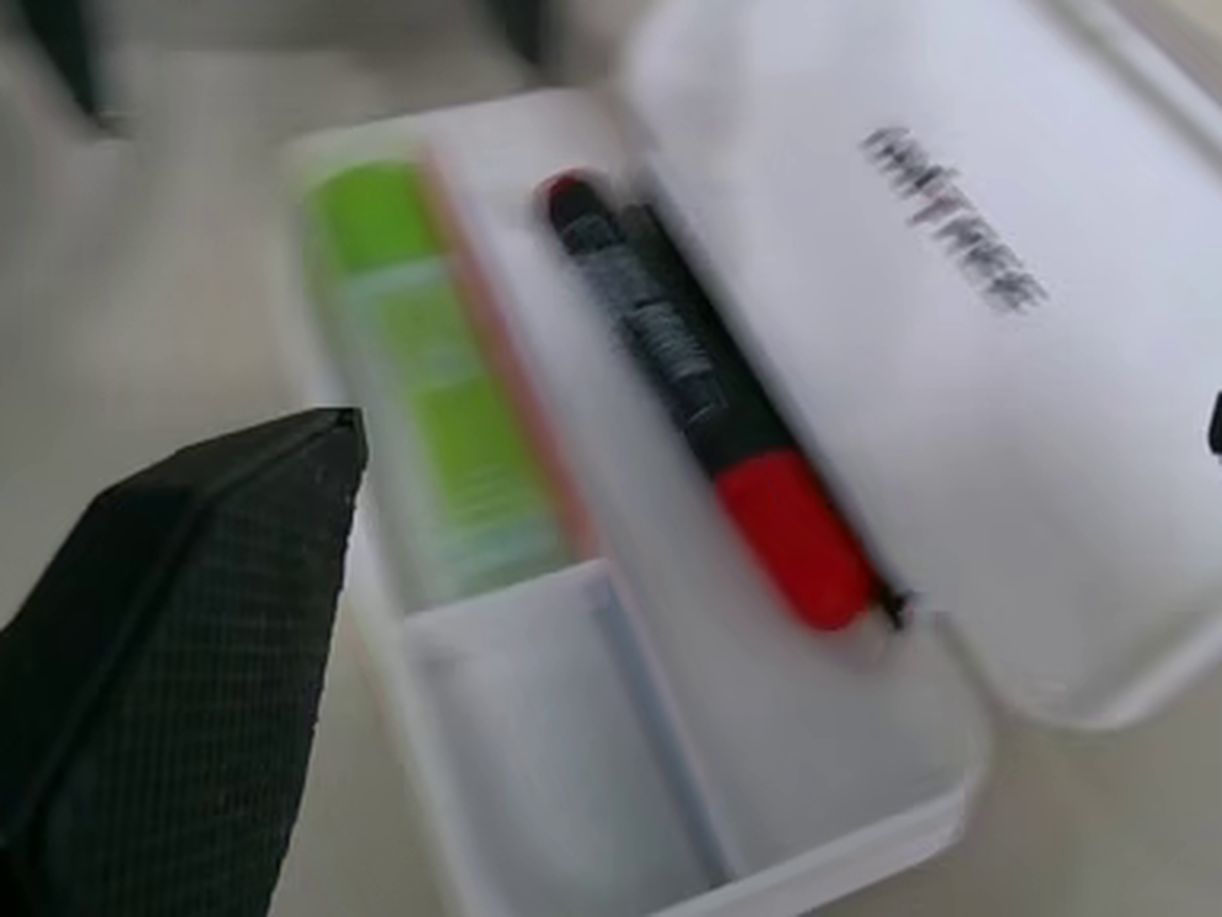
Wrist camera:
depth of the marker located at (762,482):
0.24 m
